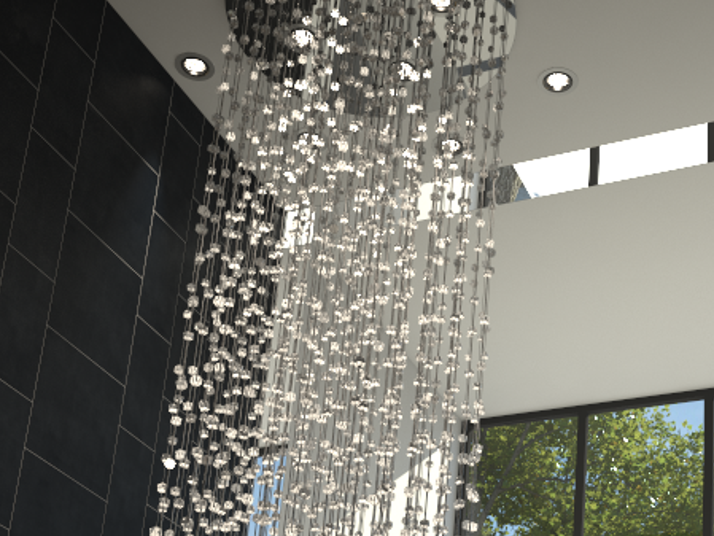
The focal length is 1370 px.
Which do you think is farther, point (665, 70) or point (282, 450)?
point (665, 70)

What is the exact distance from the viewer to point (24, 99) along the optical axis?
6022mm

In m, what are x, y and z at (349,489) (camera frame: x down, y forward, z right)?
(0.75, 4.74, -0.03)

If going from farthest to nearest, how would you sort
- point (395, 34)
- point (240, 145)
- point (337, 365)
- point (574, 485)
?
point (574, 485)
point (395, 34)
point (240, 145)
point (337, 365)

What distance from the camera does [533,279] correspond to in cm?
826

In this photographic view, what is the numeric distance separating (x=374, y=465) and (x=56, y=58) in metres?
3.26

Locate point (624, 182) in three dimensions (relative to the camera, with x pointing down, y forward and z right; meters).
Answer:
(-0.42, 7.43, 1.39)

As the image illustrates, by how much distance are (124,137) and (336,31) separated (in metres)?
1.07

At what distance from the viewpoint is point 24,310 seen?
5.72m

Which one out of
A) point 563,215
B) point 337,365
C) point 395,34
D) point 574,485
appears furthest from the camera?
point 574,485

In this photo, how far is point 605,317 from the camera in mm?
8526

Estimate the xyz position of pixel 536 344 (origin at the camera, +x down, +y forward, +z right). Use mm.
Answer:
(480, 8867, 1143)

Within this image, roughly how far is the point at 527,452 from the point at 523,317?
1.31 metres

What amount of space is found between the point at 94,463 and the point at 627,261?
3504mm

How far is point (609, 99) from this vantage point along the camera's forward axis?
6919 mm

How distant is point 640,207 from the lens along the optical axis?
24.9 ft

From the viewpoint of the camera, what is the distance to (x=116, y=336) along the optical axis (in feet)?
20.5

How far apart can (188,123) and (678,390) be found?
3874mm

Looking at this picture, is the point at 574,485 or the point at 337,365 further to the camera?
the point at 574,485

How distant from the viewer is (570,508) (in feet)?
29.9

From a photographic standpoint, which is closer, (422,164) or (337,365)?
(337,365)

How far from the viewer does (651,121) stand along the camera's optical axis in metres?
7.02

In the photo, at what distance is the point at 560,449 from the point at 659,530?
0.97 m
